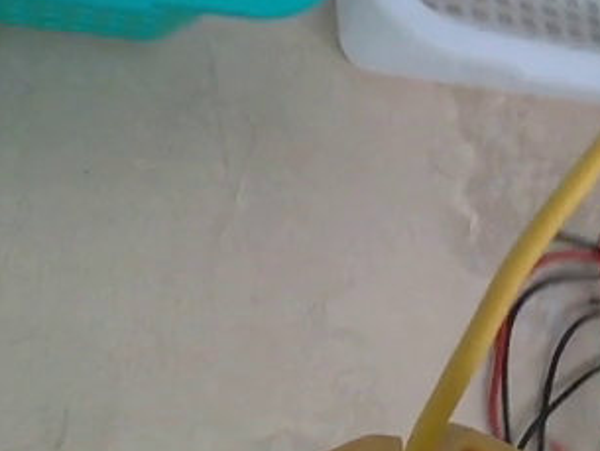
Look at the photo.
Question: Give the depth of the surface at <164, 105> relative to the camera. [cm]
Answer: It's roughly 32.3 cm from the lens.

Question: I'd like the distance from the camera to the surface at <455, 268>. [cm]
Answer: 35.4 cm from the camera.

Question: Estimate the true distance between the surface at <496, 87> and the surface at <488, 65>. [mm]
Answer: roughly 123 mm

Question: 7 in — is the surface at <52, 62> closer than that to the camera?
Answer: No

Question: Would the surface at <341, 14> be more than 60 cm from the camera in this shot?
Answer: No

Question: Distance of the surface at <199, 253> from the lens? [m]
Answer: It's 0.315 m away.

